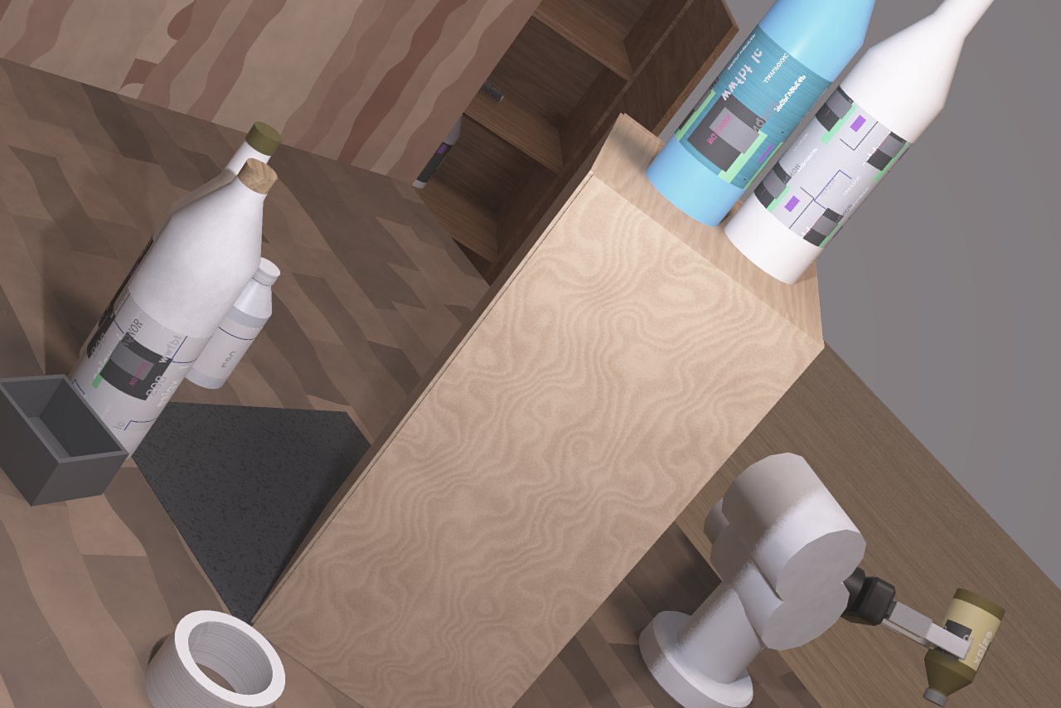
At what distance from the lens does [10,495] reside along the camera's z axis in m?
1.28

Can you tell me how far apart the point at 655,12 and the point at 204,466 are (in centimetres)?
188.0

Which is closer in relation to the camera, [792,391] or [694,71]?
[694,71]

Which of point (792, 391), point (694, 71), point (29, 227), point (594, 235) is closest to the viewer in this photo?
point (594, 235)

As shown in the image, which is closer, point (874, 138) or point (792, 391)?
point (874, 138)

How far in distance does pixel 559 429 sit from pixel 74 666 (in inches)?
16.47

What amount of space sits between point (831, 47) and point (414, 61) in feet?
4.02

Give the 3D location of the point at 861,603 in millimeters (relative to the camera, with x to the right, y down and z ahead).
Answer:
(420, 316, 1930)

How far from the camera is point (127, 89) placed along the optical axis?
6.769 feet

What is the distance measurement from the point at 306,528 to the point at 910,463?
4.45 meters

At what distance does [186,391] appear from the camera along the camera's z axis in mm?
1574

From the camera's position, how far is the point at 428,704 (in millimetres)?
1331

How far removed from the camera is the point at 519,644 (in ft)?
4.25

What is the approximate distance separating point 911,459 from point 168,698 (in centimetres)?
482.3

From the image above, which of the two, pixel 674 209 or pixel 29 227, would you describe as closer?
pixel 674 209

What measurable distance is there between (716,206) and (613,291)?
127 mm

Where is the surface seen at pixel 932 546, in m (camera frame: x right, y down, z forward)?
(1.331, 0.638, 5.032)

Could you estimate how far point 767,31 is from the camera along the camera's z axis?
119.3 cm

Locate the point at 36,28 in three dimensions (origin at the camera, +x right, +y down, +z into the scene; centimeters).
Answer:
(-62.5, -41.2, 192.5)

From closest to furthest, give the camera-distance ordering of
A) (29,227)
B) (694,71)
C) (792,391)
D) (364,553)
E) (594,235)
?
(594,235), (364,553), (29,227), (694,71), (792,391)

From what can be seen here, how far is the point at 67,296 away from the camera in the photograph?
1.58 metres

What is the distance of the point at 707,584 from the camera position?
6.499 feet

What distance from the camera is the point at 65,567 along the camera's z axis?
4.095 ft
